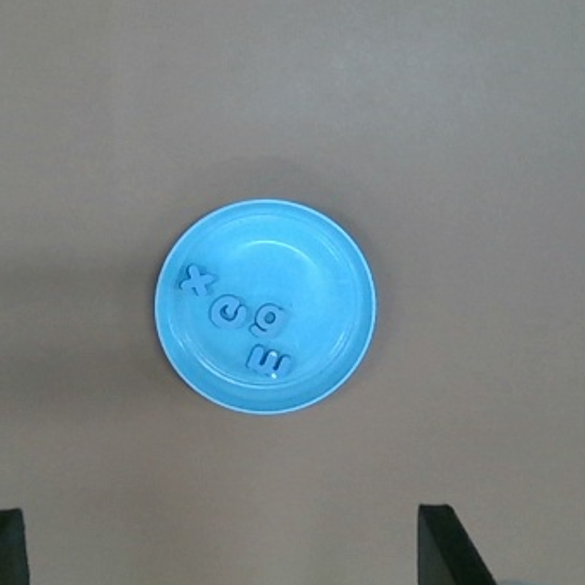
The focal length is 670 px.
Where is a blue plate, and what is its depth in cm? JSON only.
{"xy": [305, 255], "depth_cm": 60.8}
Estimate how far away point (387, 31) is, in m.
0.578
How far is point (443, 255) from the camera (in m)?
0.615
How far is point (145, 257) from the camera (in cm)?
61.1
